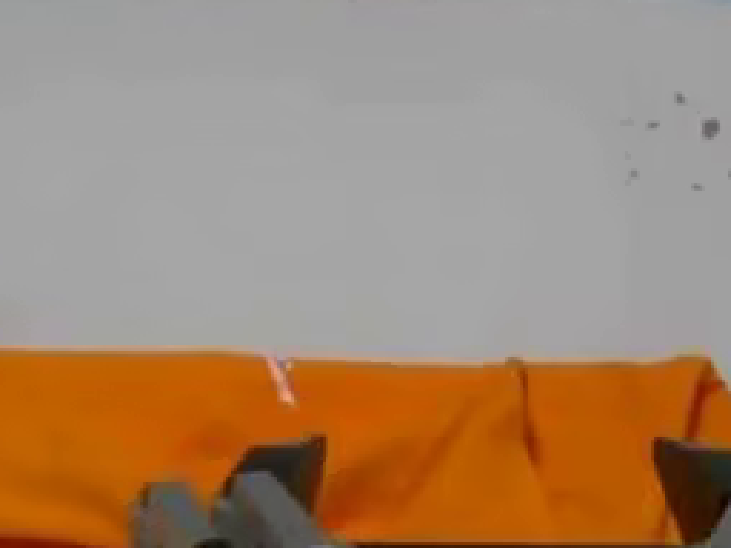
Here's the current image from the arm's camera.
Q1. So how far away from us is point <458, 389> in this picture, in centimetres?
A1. ~35.1 centimetres

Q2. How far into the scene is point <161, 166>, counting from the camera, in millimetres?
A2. ~486 millimetres

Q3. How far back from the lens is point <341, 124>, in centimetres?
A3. ~50.1 centimetres

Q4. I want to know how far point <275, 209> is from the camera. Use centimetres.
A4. ~45.0 centimetres

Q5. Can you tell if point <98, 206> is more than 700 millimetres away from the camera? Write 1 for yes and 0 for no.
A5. 0

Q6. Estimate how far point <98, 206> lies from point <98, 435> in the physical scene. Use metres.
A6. ~0.147 metres

